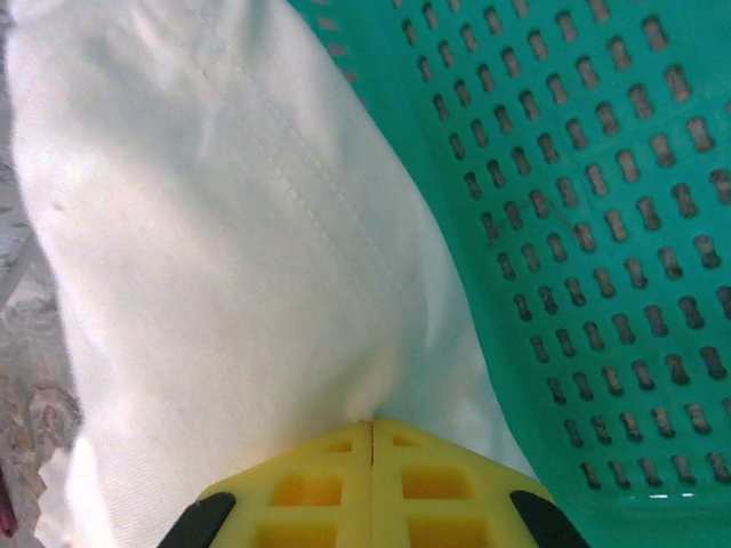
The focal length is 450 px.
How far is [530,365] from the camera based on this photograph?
0.507 ft

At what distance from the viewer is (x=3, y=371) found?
1.565 feet

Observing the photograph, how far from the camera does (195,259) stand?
0.089 meters

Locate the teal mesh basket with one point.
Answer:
(595, 227)

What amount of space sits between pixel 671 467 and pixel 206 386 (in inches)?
5.43

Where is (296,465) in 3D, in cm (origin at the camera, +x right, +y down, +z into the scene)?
(-1.2, 3.1, 7.3)

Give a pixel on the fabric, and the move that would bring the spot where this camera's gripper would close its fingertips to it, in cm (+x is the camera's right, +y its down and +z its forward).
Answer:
[230, 250], offset (-2.8, -4.0, -0.4)

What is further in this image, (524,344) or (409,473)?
(524,344)

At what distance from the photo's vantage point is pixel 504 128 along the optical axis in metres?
0.147

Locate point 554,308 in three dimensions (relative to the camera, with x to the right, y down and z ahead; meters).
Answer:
(0.062, 0.011, 0.148)

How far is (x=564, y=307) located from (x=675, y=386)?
0.124ft

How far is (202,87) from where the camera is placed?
0.095 meters

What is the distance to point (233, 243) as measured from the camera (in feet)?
0.293

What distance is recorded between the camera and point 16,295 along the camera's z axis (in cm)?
42.3

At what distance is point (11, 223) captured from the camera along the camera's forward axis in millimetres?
393

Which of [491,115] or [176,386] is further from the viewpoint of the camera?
[491,115]

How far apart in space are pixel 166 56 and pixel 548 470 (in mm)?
170

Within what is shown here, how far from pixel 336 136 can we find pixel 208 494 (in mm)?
72

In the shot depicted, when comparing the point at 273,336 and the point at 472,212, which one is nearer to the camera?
the point at 273,336
